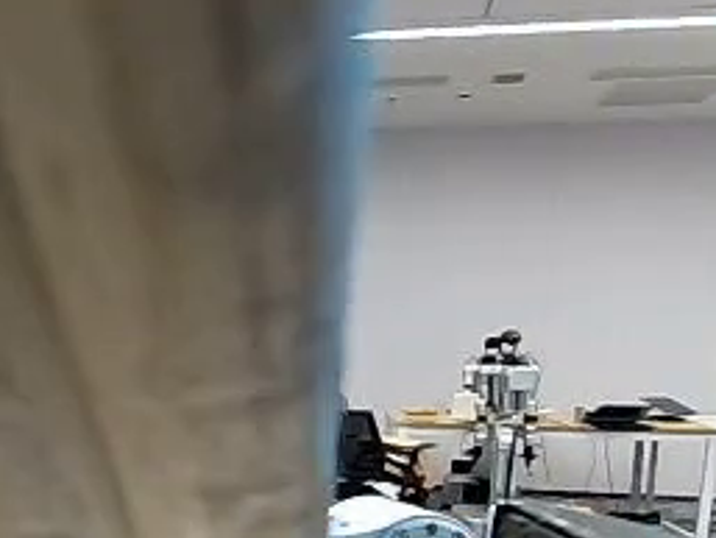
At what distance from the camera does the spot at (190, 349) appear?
3.7 centimetres
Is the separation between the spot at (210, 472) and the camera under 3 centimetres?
No
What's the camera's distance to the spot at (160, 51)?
3.2 centimetres
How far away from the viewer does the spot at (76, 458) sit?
4.0 centimetres
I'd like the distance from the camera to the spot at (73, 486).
4.1 centimetres
